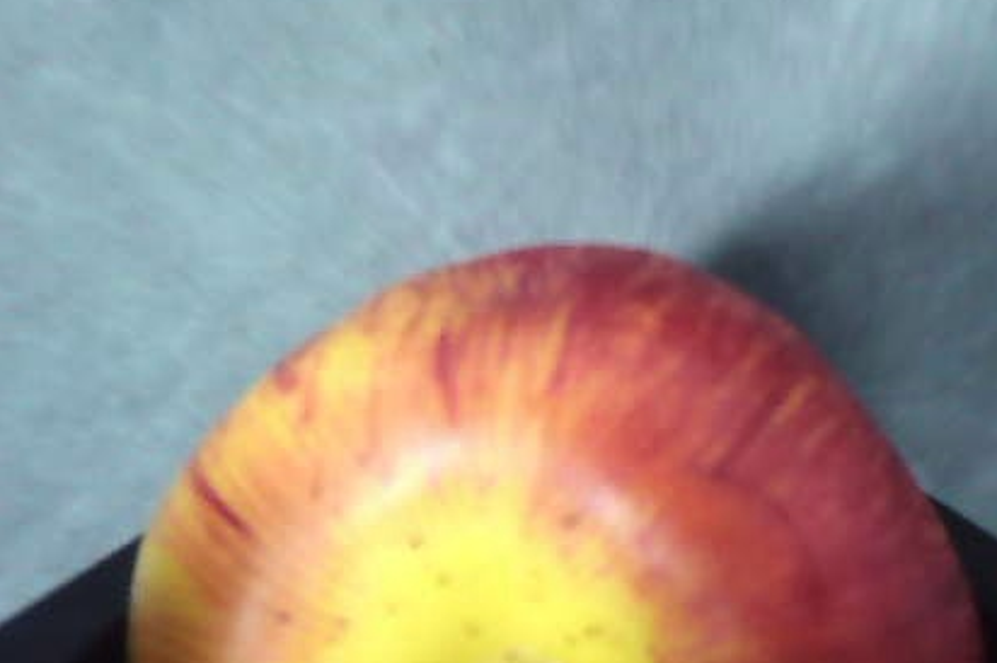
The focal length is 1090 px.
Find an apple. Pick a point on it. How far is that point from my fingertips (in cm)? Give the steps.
Where the fingertips would meet: pixel (565, 512), depth ≈ 12.3 cm
Apple: pixel (555, 550), depth ≈ 7.7 cm
Ahead = object depth - fingertip depth = 7.7 - 12.3 = -4.6 cm
Right of the fingertips ≈ -0.1 cm
Down from the fingertips ≈ -0.8 cm
Total distance = sqrt(ahead^2 + right^2 + down^2) = sqrt((-4.6)^2 + (-0.1)^2 + (-0.8)^2) = 4.7 cm
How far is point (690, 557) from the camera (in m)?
0.076
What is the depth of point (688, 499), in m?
0.077
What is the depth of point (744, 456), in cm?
7.8
